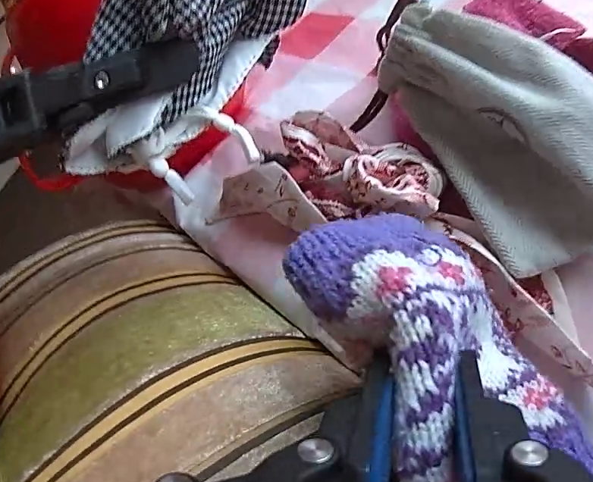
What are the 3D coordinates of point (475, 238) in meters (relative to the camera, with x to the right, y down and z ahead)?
(0.070, -0.001, 0.174)

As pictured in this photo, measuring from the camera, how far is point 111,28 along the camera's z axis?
0.158 meters

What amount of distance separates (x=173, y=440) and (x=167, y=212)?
188mm

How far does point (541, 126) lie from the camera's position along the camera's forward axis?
0.500 feet

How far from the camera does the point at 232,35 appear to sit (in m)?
0.188

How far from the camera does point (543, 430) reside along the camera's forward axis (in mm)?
107

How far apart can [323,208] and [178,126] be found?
0.249 feet

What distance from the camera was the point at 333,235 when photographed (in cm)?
12.5

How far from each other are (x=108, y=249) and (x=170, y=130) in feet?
0.366

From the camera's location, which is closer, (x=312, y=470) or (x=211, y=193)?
(x=312, y=470)

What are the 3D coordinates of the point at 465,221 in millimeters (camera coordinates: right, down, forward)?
(67, -8, 177)

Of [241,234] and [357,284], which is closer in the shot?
[357,284]

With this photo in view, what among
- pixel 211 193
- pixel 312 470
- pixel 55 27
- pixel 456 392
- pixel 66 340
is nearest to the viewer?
pixel 312 470

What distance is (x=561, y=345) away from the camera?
143 mm

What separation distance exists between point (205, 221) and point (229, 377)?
0.127 m

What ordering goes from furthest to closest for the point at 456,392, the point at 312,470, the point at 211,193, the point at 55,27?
the point at 211,193, the point at 55,27, the point at 456,392, the point at 312,470

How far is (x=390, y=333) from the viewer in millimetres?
106

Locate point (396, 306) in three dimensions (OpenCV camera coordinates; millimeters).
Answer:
(23, 15, 106)

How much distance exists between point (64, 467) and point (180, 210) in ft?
0.606

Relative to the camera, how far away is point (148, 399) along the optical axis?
0.161 m

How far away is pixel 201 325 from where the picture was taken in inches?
7.85

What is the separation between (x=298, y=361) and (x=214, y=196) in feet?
0.441

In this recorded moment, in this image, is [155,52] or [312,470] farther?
[155,52]
